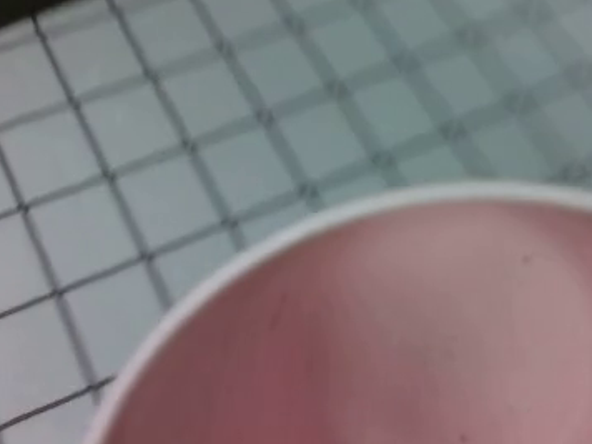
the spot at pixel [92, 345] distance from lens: 43.4 cm
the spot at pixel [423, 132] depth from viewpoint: 49.6 cm
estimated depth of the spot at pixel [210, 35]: 52.5 cm
